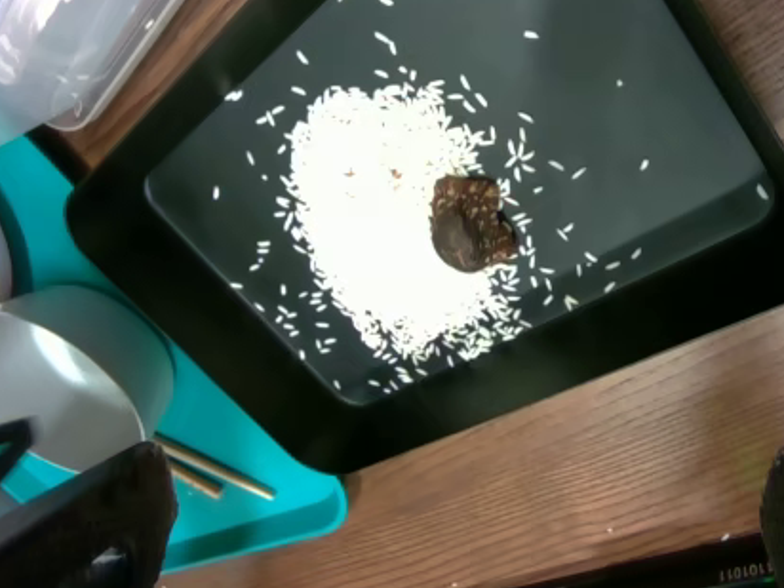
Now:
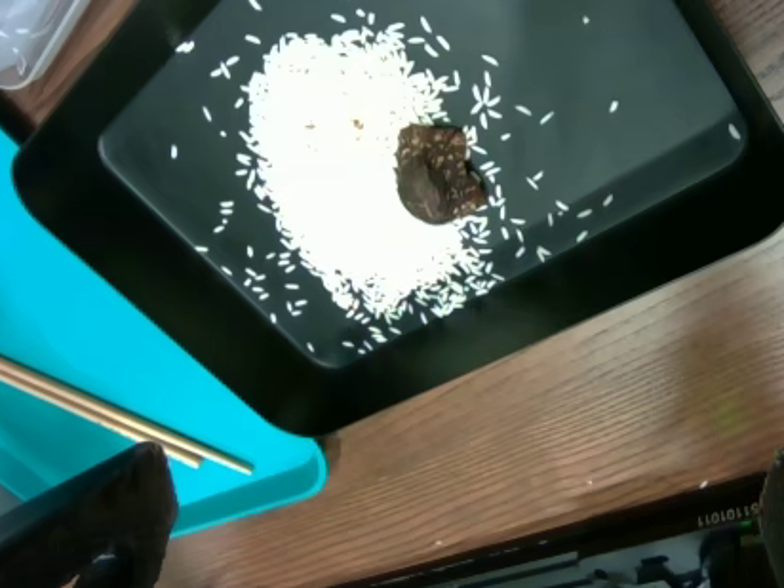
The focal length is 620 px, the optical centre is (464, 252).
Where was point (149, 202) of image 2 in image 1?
[189, 239]
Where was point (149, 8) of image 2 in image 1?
[205, 62]
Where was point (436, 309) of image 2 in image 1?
[463, 352]
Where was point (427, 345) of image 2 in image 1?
[452, 387]
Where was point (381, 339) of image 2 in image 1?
[407, 380]
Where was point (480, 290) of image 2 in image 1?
[507, 335]
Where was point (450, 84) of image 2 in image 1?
[485, 139]
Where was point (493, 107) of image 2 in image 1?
[527, 161]
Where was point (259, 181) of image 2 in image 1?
[296, 223]
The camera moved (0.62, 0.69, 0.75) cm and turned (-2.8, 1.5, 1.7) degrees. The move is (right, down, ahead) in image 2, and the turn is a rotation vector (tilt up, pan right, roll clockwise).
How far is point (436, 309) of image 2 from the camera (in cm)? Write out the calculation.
In image 1: (463, 352)
Lens distortion: small
Without the rotation = (463, 352) rotated by (2.8, -1.5, -1.7) degrees = (449, 321)
Disparity in x = 449 − 436 = 13 px
Pixels from centre = 449 − 464 = -15 px
Depth = (focal length × move right − pixels from centre × move ahead) ÷ disparity = (620 × 0.62 − (-15) × 0.75) ÷ 13 = (384.4 − (-11.25)) ÷ 13 = 395.65 ÷ 13 = 30.4 cm
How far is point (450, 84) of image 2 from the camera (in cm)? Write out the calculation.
In image 1: (485, 139)
Lens distortion: small
Without the rotation = (485, 139) rotated by (2.8, -1.5, -1.7) degrees = (465, 107)
Disparity in y = 107 − 84 = 23 px
Pixels from centre = 107 − 252 = -145 px
Depth = (focal length × move down − pixels from centre × move ahead) ÷ disparity = (620 × 0.69 − (-145) × 0.75) ÷ 23 = (427.8 − (-108.75)) ÷ 23 = 536.55 ÷ 23 = 23.3 cm
